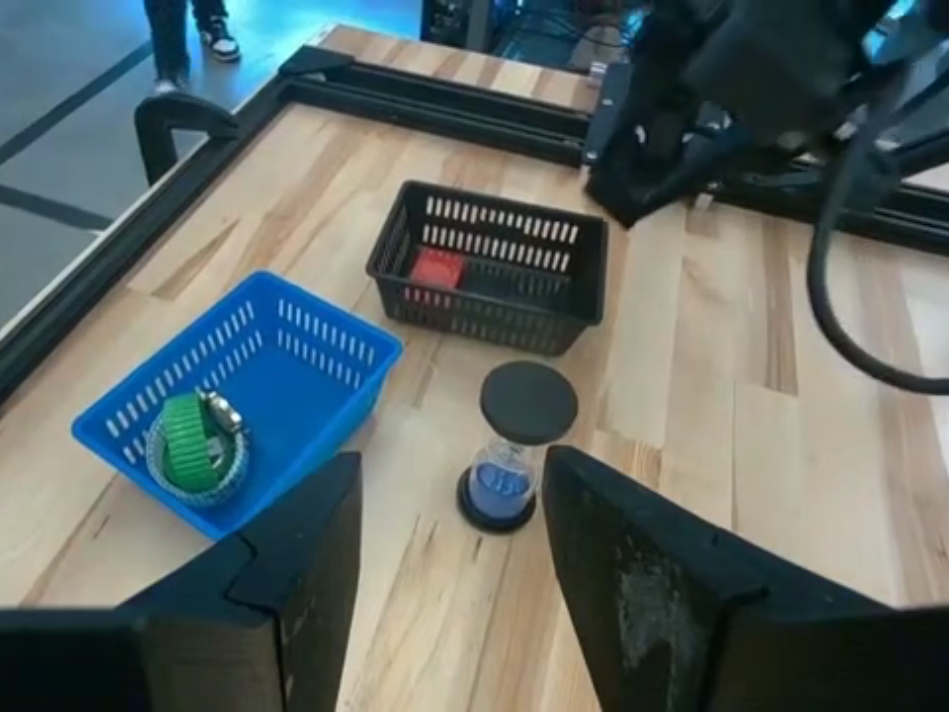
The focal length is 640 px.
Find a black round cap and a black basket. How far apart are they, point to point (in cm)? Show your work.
Black round cap: at (526, 392), depth ~ 30.4 cm
Black basket: at (518, 250), depth ~ 49.6 cm
Difference in the image plane ~ 10.6 cm
Depth difference = 49.6 - 30.4 = 19.2 cm
Distance = sqrt(difference in the image plane**2 + depth difference**2) = sqrt(10.6**2 + 19.2**2) = 21.9 cm
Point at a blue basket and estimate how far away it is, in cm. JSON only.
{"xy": [275, 349], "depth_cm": 43.4}
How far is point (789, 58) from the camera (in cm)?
24.5
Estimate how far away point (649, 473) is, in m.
0.394
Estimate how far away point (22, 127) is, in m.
2.101
